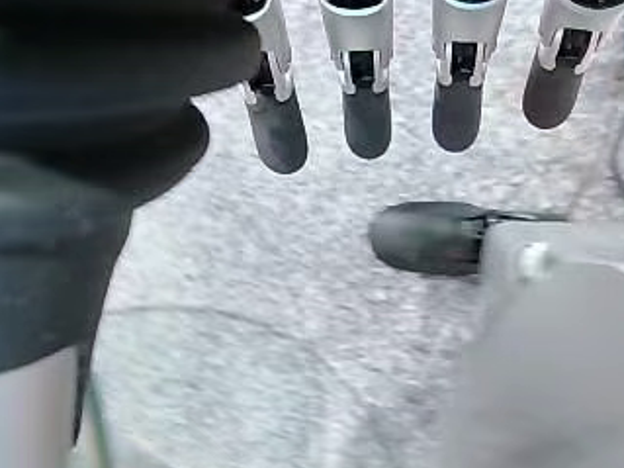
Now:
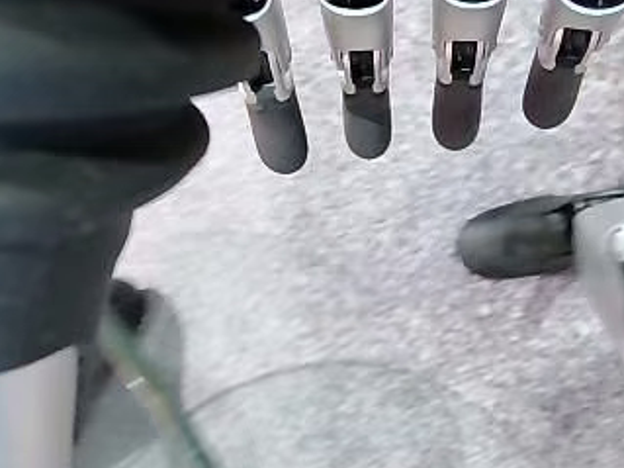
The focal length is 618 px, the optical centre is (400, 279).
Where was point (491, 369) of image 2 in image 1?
[371, 352]
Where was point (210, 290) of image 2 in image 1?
hidden
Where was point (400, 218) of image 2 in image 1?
[321, 186]
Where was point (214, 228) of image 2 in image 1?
hidden
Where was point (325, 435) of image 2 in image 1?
[187, 382]
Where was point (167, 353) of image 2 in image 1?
hidden
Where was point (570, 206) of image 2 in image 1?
[484, 218]
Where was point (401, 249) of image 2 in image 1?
[315, 217]
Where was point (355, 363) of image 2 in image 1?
[237, 317]
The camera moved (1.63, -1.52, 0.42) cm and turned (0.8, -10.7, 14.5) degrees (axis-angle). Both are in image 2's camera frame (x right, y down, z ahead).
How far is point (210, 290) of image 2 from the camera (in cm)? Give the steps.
Match in image 1: hidden, so can't triangulate
Estimated depth ≈ 65.6 cm
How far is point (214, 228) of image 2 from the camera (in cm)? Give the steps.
Match in image 1: hidden, so can't triangulate
Estimated depth ≈ 64.5 cm
